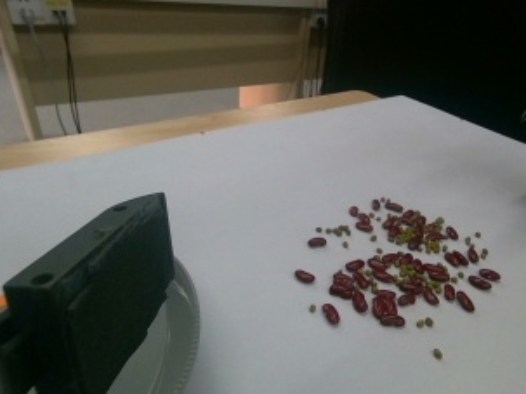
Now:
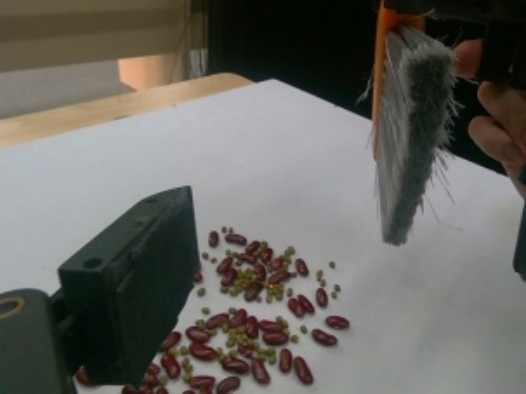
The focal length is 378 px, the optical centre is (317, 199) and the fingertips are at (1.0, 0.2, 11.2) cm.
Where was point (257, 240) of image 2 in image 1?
[412, 209]
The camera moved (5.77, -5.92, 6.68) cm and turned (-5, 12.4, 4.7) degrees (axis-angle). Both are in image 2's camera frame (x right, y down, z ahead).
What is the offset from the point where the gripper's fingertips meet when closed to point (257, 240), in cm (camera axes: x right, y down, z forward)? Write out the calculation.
In image 1: (412, 209)
Lens distortion: small
Corrected for the turn = (412, 209) rotated by (5, -12.4, -4.7) degrees = (328, 172)
Parallax in x = 328 - 257 = 71 px
Pixels from centre = 328 - 317 = 11 px
Depth = (focal length × move right - pixels from centre × move ahead) / parallax = (378 × 5.77 - 11 × 6.68) / 71 = (2181.06 - 73.48) / 71 = 2107.58 / 71 = 29.7 cm
Right of the camera = (x - centre x) × depth / focal length = (257 - 317) × 29.7 / 378 = -4.7 cm
Down from the camera = (y - centre y) × depth / focal length = (240 - 199) × 29.7 / 378 = 3.2 cm
From the fingertips = (right, down, depth) - fingertips = (-4.7, 3.2, 29.7) - (1.0, 0.2, 11.2) = (-5.7, 3.0, 18.5) cm
Is that point where the fingertips would close? no
